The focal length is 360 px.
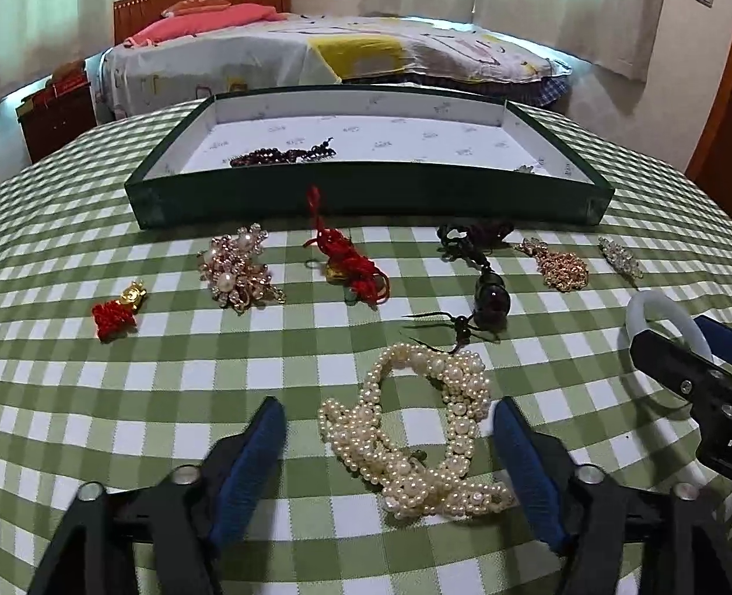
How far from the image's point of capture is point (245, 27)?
153.8 centimetres

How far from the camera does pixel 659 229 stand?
252 mm

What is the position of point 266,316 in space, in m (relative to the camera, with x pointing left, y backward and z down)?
(0.045, -0.158, 0.008)

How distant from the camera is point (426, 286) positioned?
0.176 meters

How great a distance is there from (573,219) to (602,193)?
3.1 centimetres

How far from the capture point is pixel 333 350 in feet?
0.480

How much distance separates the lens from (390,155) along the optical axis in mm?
280

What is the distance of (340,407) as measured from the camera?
12.4 centimetres

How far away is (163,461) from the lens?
0.349 ft

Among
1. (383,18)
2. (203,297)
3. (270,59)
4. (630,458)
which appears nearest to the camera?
(630,458)

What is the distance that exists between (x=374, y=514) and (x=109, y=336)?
145 mm

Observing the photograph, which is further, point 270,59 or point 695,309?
point 270,59

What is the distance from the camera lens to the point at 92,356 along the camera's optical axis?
0.134 m

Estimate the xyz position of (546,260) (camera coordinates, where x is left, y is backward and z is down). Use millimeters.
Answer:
(-106, -192, -23)

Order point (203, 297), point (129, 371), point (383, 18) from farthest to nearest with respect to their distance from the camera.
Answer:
point (383, 18) → point (203, 297) → point (129, 371)

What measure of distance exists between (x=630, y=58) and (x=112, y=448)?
1.865 metres

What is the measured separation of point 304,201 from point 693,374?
0.699ft

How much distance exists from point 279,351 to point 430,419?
66mm

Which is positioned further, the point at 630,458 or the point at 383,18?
the point at 383,18

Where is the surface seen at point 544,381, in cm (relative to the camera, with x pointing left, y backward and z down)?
(-7.7, -13.8, 3.6)

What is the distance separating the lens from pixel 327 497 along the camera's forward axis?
10.4cm

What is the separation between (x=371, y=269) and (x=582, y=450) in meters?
0.123
